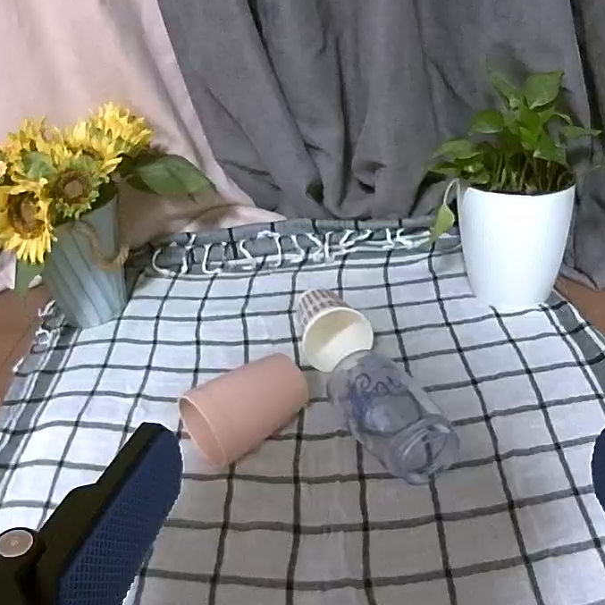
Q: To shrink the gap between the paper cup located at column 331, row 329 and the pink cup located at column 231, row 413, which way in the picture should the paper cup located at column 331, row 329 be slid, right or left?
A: left
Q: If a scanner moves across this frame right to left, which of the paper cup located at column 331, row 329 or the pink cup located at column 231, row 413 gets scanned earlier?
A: the paper cup
